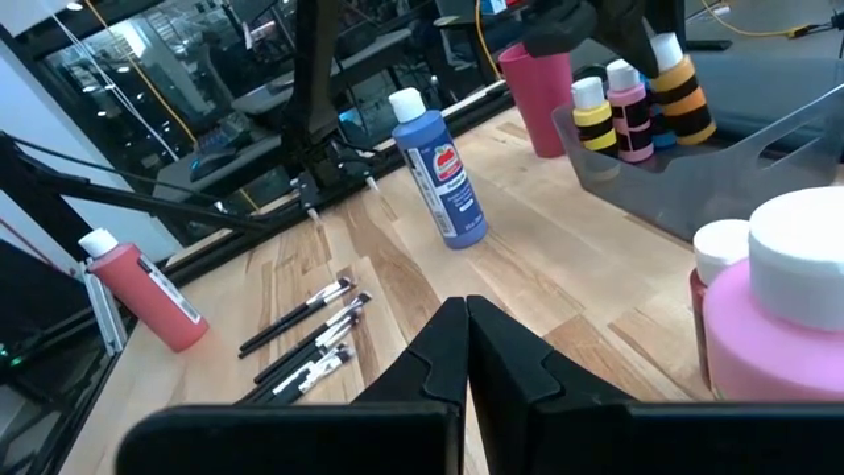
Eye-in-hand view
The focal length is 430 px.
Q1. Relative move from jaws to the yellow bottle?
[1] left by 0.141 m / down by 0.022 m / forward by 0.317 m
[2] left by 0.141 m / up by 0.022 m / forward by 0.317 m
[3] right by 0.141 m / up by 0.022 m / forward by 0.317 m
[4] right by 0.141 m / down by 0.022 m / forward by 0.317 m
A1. [3] right by 0.141 m / up by 0.022 m / forward by 0.317 m

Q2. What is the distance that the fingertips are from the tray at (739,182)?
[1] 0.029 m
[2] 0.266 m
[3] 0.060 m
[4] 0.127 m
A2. [2] 0.266 m

